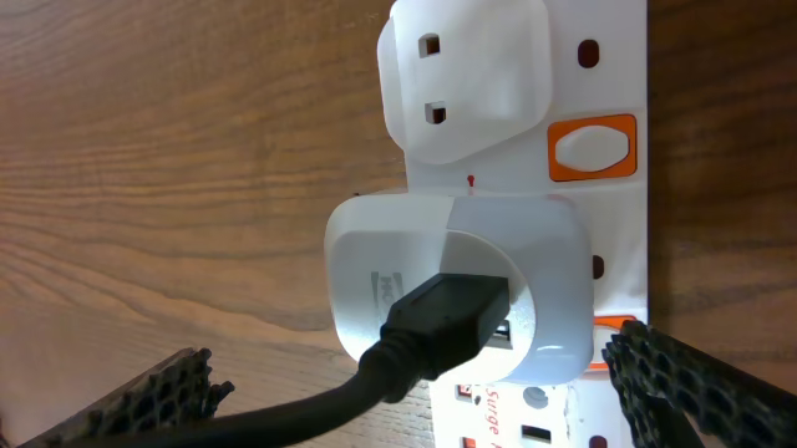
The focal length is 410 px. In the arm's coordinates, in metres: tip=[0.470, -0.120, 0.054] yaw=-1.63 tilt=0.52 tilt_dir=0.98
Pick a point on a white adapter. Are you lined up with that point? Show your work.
White adapter: at (372, 269)
Going straight down, the gripper lands at: (472, 286)
Gap right in the picture ≈ -0.010 m
Gap up in the picture ≈ 0.021 m
Picture right, in the arm's axes = (cos(yaw), sin(yaw)) = (cos(-1.63), sin(-1.63)) = (-0.059, -0.998)
Picture up, in the arm's axes = (-sin(yaw), cos(yaw)) = (0.998, -0.059)
Move = gap right · picture right + gap up · picture up = -0.010 · (-0.059, -0.998) + 0.021 · (0.998, -0.059) = (0.022, 0.009) m
Target = tip + move = (0.470, -0.120) + (0.022, 0.009) = (0.492, -0.111) m
Length of the move = √(0.022² + 0.009²) = 0.024 m
Lined up (within 0.02 m)? 0.024 ≥ 0.02, so no
